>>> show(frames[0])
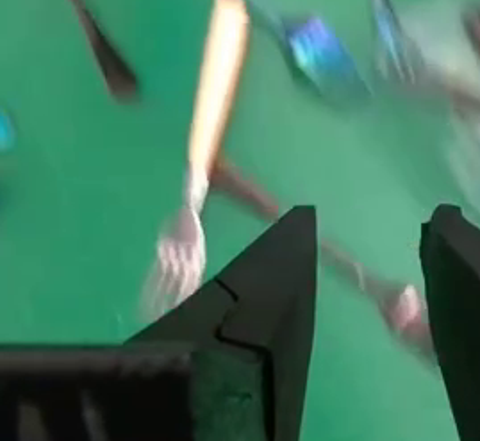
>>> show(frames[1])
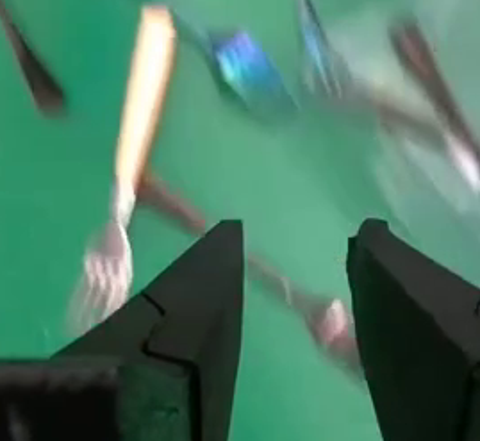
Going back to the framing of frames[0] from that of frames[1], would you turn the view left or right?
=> Left
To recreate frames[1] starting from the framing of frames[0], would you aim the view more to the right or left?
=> Right
